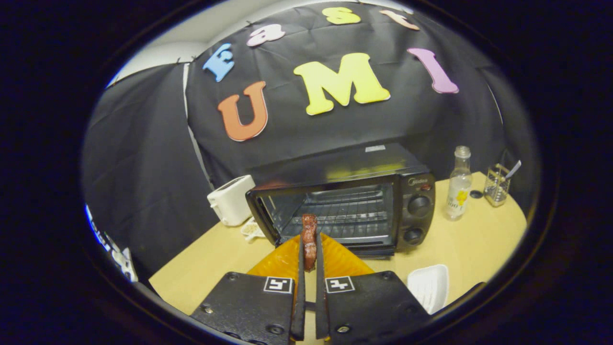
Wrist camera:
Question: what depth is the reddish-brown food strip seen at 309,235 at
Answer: About 4.9 inches

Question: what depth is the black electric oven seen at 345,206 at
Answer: About 16.3 inches

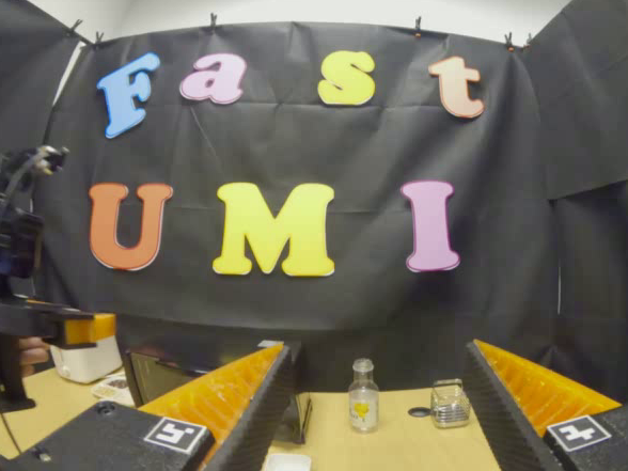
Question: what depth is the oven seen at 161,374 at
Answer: About 24.8 inches

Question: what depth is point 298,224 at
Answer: About 39.6 inches

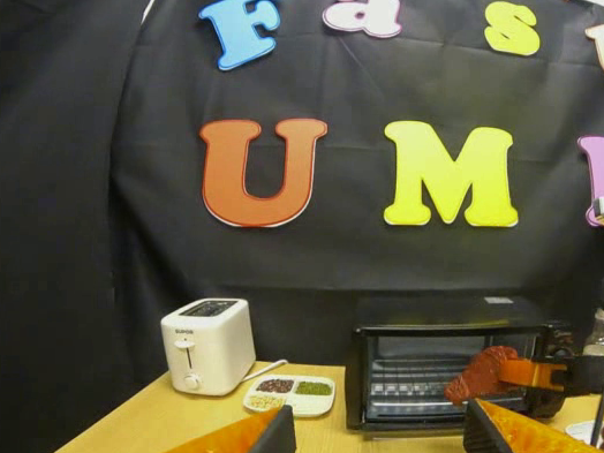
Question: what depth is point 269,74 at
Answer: About 34.6 inches

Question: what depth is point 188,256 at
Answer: About 33.2 inches

